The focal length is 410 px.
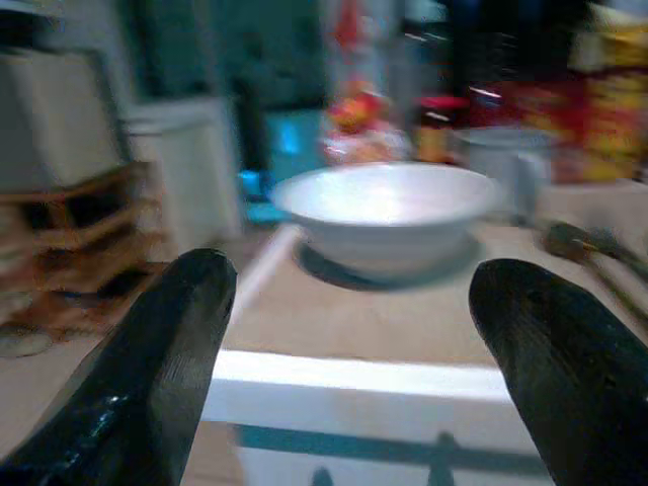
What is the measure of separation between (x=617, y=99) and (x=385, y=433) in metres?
0.46

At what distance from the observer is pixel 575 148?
48.4 centimetres

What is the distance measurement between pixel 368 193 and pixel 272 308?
150 millimetres

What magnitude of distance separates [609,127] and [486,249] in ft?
0.85

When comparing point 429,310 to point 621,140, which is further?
point 621,140

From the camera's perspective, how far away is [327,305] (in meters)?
0.29

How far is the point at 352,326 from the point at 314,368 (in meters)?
0.05

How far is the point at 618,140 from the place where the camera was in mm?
474

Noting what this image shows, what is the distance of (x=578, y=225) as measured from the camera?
1.240 ft

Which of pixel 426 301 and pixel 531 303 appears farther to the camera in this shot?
pixel 426 301

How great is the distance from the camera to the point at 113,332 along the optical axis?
6.7cm

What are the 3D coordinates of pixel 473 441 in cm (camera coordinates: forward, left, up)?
(21.8, -8.0, -10.8)

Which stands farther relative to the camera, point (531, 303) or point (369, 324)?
point (369, 324)

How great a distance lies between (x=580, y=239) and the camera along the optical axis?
342 mm

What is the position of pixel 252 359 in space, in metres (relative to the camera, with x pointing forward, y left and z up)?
(0.242, 0.042, -0.071)

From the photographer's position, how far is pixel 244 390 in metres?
0.23

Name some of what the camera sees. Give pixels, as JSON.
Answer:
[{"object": "bowl", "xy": [389, 218]}]

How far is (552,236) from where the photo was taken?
34.9 cm
